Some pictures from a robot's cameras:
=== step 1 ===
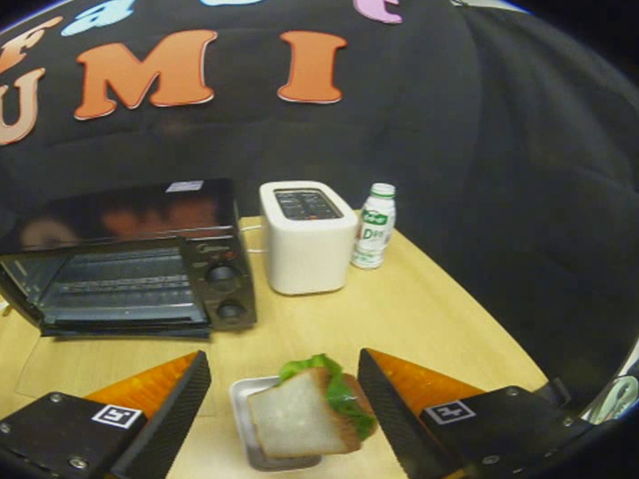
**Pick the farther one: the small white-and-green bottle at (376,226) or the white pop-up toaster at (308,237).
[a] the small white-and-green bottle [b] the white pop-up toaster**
[a]

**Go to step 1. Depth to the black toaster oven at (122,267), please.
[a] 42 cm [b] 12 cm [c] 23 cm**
[a]

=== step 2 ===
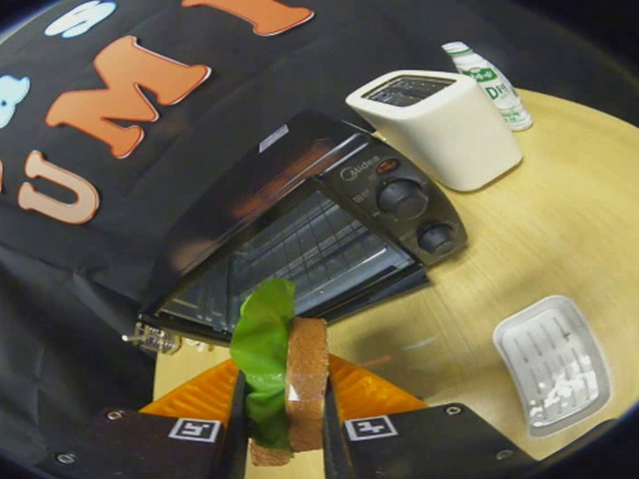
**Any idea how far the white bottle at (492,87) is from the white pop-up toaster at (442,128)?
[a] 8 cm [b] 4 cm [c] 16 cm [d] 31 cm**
[c]

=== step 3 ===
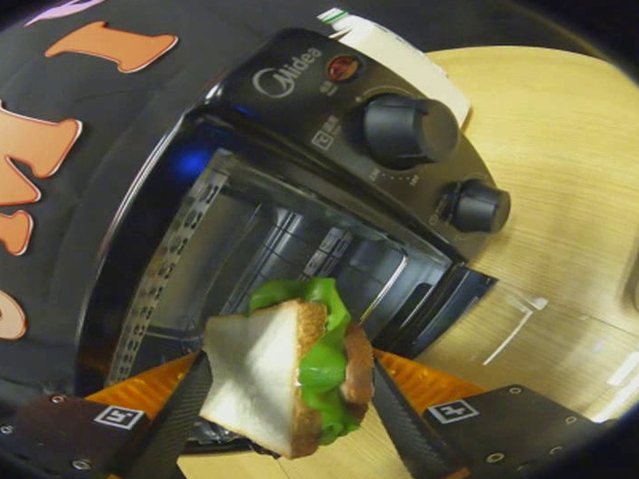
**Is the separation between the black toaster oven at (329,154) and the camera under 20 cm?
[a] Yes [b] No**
[a]

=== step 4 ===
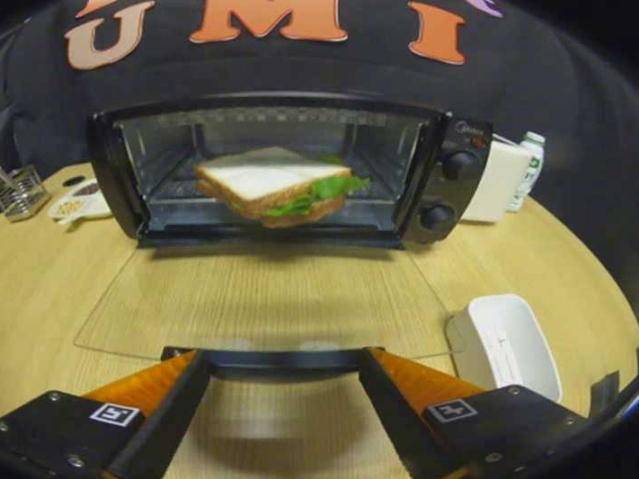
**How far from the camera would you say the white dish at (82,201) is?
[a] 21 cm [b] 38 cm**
[b]

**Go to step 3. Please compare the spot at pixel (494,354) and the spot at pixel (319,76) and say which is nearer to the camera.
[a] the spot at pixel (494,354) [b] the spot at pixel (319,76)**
[b]

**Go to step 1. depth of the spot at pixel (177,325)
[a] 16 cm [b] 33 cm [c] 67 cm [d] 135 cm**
[b]

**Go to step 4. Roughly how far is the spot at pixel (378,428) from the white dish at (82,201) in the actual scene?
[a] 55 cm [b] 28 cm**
[a]

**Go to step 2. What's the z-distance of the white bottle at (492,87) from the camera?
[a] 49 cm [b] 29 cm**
[b]

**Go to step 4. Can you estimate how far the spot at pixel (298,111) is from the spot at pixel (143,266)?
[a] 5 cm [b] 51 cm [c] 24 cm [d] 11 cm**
[c]

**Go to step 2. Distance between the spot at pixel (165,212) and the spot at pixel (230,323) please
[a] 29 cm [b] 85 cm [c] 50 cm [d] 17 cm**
[c]

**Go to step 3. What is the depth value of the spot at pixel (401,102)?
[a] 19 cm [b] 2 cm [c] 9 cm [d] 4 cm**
[c]

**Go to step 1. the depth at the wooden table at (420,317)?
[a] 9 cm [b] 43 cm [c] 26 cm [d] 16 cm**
[b]

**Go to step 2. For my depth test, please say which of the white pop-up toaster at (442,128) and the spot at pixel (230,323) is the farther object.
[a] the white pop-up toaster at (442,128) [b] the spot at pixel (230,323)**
[b]

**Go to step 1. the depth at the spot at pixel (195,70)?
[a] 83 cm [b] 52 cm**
[b]

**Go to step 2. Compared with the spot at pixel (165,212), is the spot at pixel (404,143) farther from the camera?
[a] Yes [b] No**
[b]

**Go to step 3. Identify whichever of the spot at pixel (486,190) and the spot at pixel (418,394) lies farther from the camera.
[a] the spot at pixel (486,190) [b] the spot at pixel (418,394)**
[a]

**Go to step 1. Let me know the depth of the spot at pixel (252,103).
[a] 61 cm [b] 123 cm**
[a]

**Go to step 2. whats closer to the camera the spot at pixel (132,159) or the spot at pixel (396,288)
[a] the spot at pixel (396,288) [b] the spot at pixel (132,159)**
[a]

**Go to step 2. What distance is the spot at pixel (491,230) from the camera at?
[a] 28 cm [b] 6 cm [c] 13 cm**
[a]

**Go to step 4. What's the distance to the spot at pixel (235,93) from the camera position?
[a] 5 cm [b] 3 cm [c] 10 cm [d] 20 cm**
[d]

